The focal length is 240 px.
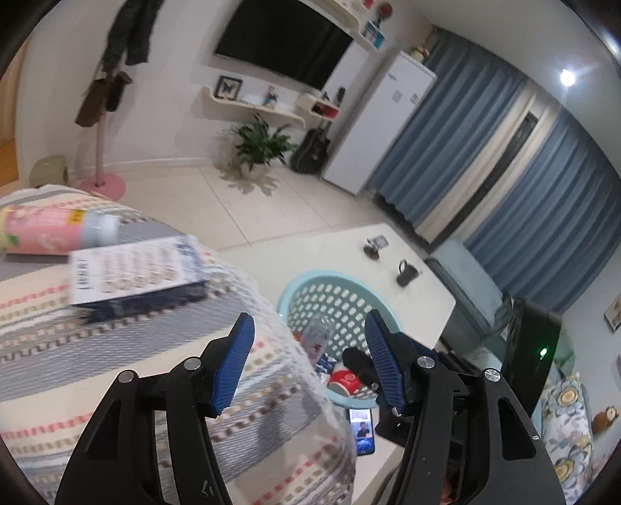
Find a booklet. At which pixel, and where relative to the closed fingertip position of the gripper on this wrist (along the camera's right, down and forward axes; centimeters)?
(136, 268), offset (-14.3, -2.6, 2.8)

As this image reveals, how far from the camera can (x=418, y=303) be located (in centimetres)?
102.2

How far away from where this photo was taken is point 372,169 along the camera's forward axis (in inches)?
94.33

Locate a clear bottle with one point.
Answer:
(316, 338)

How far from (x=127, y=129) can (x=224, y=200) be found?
899mm

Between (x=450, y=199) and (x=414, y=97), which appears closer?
(x=414, y=97)

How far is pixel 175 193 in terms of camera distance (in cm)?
135.5

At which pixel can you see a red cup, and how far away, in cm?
(344,383), 43.5 cm

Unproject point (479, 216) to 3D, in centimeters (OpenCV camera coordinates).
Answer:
(176.7, -42.6, 202.6)

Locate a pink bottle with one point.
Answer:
(51,229)

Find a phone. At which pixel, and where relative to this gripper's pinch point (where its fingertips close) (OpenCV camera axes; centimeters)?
(362,431), offset (12.8, 39.6, 33.6)

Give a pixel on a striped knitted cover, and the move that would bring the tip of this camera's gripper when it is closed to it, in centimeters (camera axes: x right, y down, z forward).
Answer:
(117,350), offset (-16.2, 4.3, 0.9)

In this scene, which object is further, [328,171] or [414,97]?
[328,171]

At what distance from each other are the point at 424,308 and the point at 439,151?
199.7cm

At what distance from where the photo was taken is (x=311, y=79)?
161.8cm

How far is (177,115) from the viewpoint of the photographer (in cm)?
124.0

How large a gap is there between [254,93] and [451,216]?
7.381 feet

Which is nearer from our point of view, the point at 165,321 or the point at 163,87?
the point at 165,321

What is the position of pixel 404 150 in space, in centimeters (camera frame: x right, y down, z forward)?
(108.7, -124.3, 242.6)

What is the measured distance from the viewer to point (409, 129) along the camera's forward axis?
2.257 metres

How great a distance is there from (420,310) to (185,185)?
1622 mm

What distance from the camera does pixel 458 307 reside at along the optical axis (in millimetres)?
1364

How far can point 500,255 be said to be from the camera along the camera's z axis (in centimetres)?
193.7
